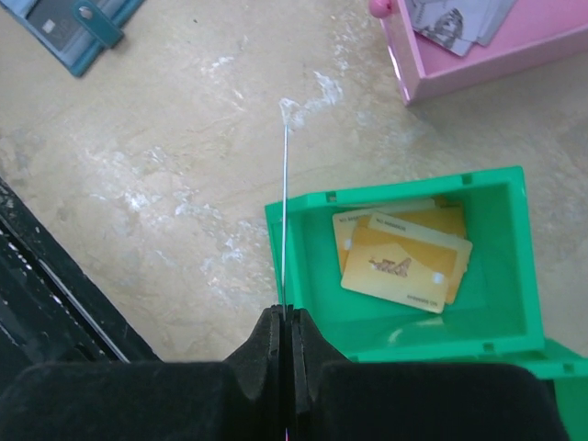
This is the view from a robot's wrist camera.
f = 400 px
<question>What distance separates the spot at pixel (538, 342) from the spot at pixel (118, 344)? Use mm. Just the number.</question>
<answer>352</answer>
<question>depth of the spot at pixel (183, 271)
Use mm. Just the number.</question>
<answer>370</answer>
<question>Which of the spot at pixel (538, 342) or the spot at pixel (430, 67) is the shorter distance from the camera?</question>
<answer>spot at pixel (538, 342)</answer>
<question>Based on this photo, what's the distance between the spot at pixel (215, 85) and the spot at pixel (198, 280)? Use mm. Just the number.</question>
<answer>178</answer>
<question>Where along the depth axis is the spot at pixel (215, 85), counting from the camera? Use mm. Just the number.</question>
<answer>361</answer>
<question>Find the distance between the spot at pixel (198, 280) and the camera. Use mm. Just the number.</question>
<answer>368</answer>
<question>I want to know how far the spot at pixel (521, 158) is from the spot at pixel (183, 271). Use mm. Just the number.</question>
<answer>310</answer>
<question>Is the spot at pixel (521, 158) located more distant from the camera compared to the spot at pixel (118, 344)?</question>
<answer>Nope</answer>
